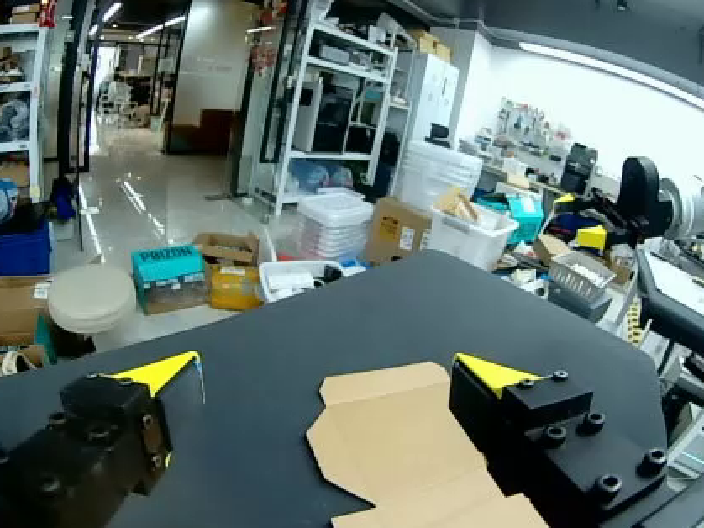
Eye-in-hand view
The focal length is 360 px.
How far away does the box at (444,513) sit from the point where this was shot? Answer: Around 27.1 centimeters
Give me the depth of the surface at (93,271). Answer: Around 100.5 centimeters
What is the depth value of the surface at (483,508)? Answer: Around 27.7 centimeters
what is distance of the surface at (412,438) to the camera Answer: Around 35.7 centimeters
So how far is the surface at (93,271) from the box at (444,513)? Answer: Around 125.0 centimeters
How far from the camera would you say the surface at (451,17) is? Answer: Around 403.2 centimeters
